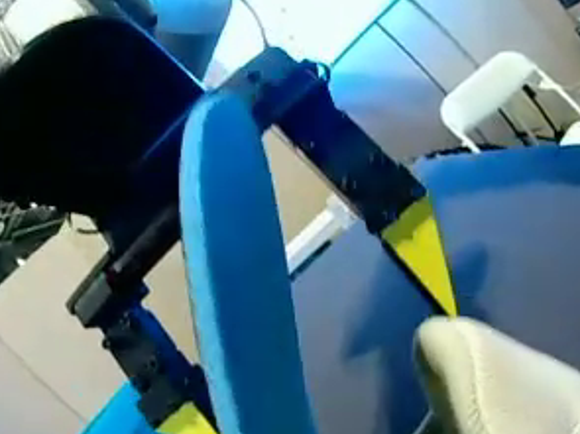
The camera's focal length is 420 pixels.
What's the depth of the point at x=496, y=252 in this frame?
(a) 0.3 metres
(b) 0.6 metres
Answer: a
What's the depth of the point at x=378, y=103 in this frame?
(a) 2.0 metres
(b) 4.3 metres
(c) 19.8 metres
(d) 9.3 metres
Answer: a
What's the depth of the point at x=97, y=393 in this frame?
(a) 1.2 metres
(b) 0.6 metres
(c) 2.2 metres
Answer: c
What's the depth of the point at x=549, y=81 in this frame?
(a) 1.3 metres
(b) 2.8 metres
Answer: a
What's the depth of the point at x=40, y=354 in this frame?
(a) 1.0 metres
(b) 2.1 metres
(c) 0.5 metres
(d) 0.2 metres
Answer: b
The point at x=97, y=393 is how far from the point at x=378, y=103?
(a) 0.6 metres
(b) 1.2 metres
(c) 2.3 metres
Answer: c
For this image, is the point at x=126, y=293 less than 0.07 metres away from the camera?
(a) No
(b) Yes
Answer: a
